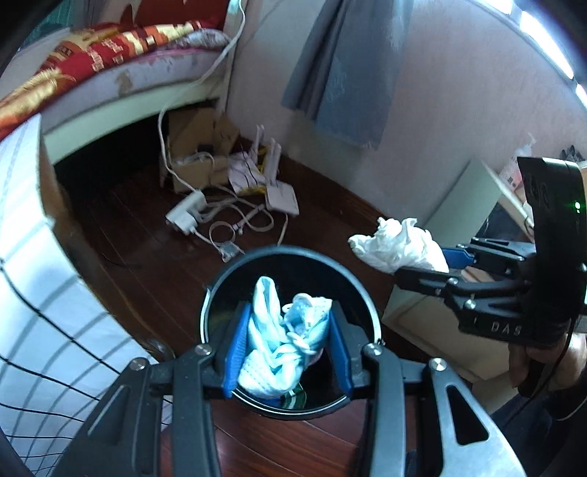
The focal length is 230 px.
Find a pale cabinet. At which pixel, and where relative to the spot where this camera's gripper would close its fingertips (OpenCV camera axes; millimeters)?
[458,205], offset (460, -154, 334)

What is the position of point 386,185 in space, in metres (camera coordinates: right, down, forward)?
(0.339, -0.219, 0.690)

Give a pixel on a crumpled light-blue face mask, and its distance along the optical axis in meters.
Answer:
(282, 341), 0.107 meters

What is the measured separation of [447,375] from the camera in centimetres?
5.4

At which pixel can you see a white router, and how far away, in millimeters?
(282, 196), 735 millimeters

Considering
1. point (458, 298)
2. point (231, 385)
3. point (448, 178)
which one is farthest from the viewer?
point (448, 178)

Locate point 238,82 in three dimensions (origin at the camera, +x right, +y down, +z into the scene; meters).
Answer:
(-0.201, -0.689, 0.717)

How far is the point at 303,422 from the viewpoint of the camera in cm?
37.4

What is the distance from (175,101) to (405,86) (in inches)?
29.46

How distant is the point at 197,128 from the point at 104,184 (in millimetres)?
453

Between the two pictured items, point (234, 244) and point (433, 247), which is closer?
point (433, 247)

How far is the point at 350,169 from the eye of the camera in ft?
2.404

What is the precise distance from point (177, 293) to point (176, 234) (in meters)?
0.192

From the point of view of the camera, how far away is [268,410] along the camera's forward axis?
7.52 inches

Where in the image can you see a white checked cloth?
[33,293]

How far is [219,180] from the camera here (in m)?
0.731

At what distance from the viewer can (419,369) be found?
0.065 meters

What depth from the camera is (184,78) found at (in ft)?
1.764

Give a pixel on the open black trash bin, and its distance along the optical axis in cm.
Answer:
[219,286], 27.9 cm

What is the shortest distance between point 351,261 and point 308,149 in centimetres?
43.6

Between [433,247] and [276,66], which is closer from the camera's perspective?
[433,247]

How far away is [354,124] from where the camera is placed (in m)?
0.462
